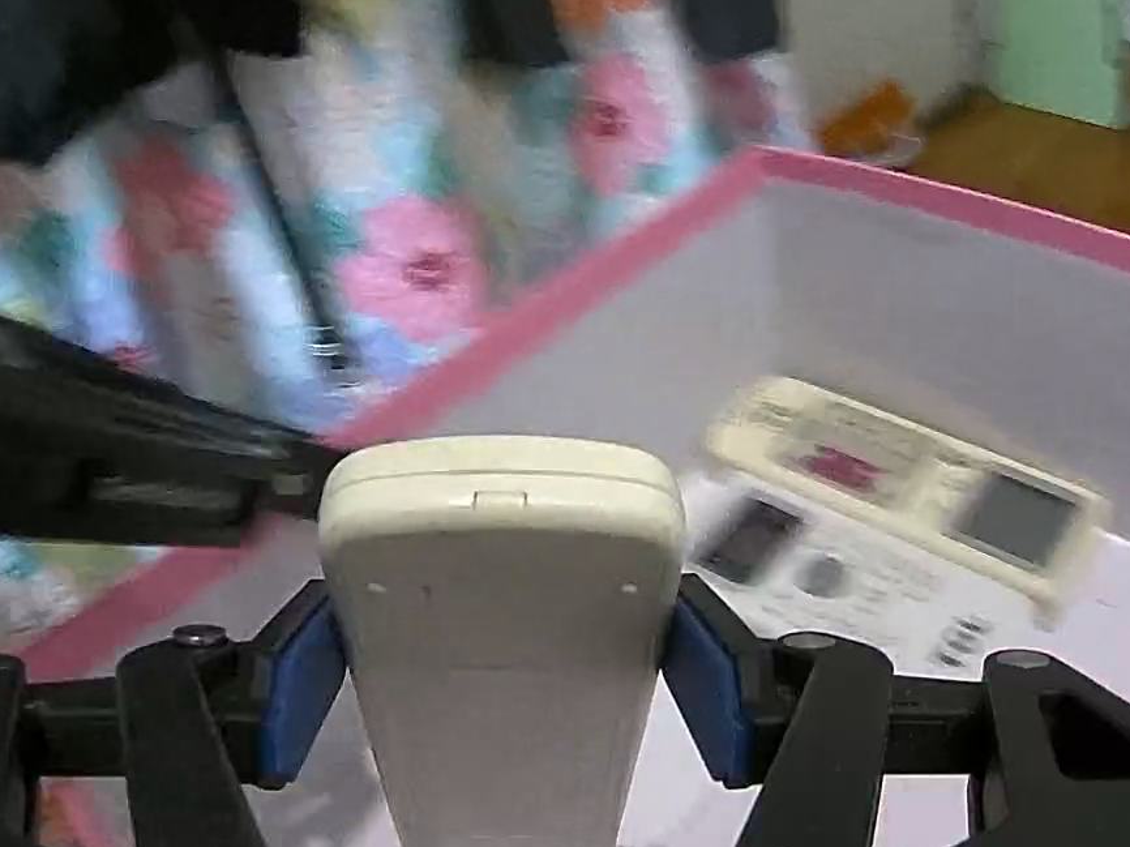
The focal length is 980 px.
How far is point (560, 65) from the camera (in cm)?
98.5
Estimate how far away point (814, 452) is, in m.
0.330
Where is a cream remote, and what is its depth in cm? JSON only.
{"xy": [506, 599], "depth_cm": 11.5}
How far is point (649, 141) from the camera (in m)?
1.126
